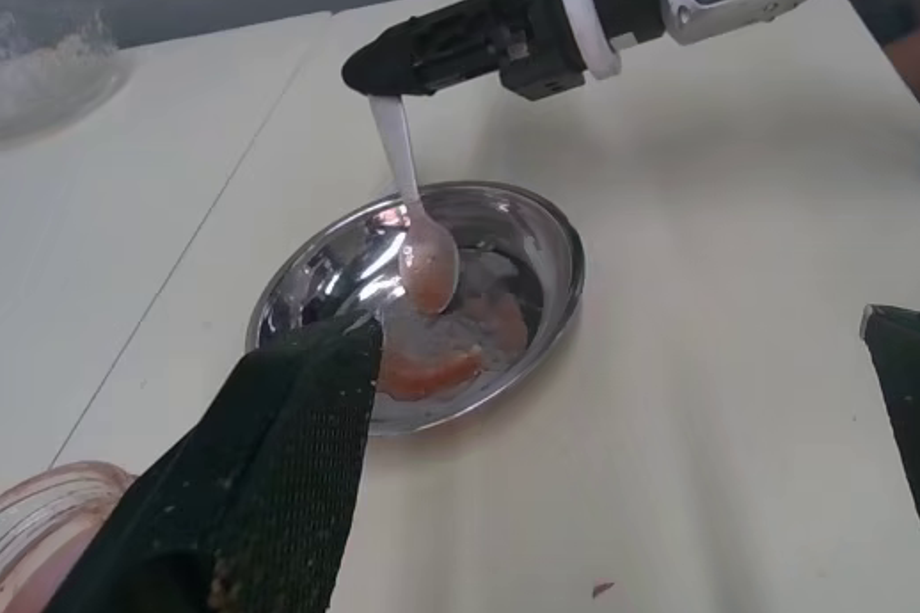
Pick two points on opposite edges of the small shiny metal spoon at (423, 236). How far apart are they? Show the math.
True size ≈ 9.6 cm
Opposite edges: (400, 98), (437, 314)
Size in pixels = √((437 - 400)² + (314 - 98)²) = 219 px
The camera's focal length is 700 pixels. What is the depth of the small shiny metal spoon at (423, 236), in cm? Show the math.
Depth = focal length × true size / size in pixels = 700 × 9.6 / 219 = 30.7 cm
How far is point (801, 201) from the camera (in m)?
0.309
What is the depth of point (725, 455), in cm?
22.7
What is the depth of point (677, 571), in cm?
20.4
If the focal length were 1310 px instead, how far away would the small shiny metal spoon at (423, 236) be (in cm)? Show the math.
Depth = focal length × true size / size in pixels = 1310 × 9.6 / 219 = 57.4 cm
